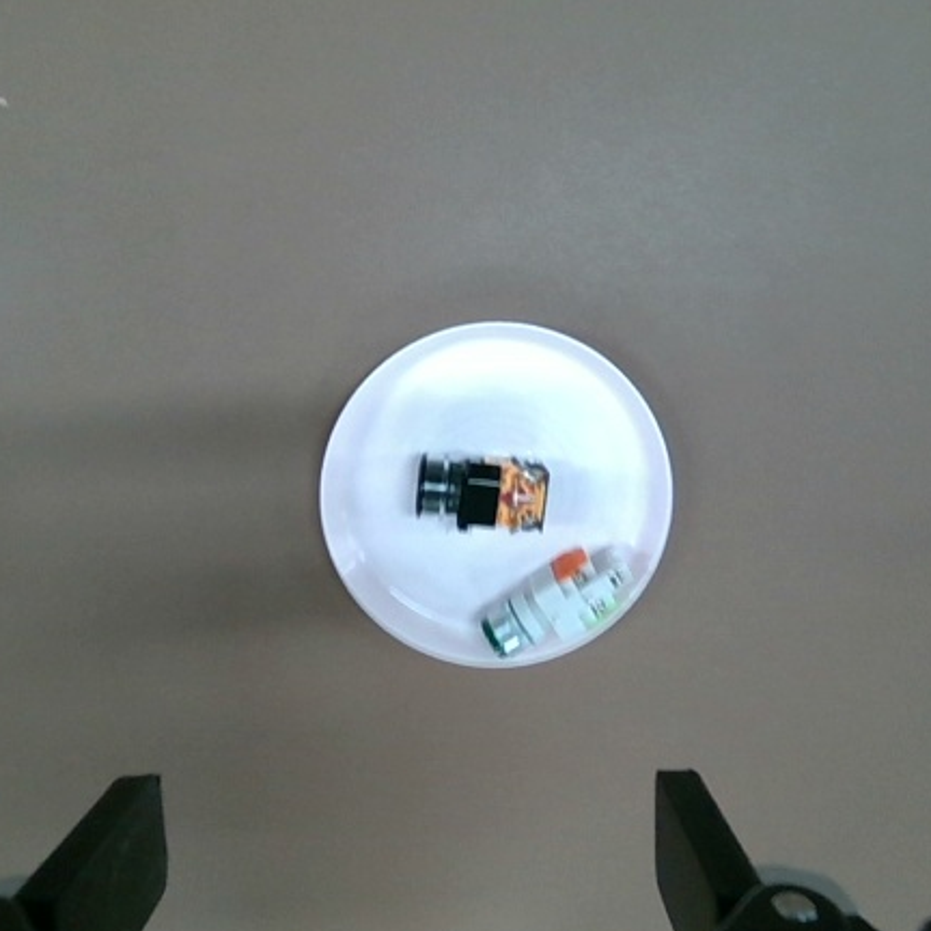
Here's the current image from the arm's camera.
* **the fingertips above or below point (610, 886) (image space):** Above
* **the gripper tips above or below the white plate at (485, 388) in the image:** Below
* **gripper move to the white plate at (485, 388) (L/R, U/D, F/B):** Right: 0.025 m, up: 0.077 m, forward: 0.283 m
